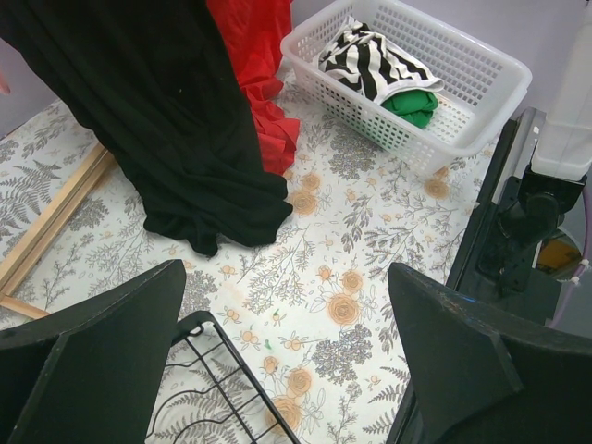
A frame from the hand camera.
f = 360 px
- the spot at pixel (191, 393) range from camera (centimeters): 41.1
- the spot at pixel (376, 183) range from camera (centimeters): 57.9
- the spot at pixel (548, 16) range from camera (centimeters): 56.8
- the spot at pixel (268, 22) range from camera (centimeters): 59.7
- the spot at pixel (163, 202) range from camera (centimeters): 48.7
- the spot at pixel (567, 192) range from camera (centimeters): 42.8
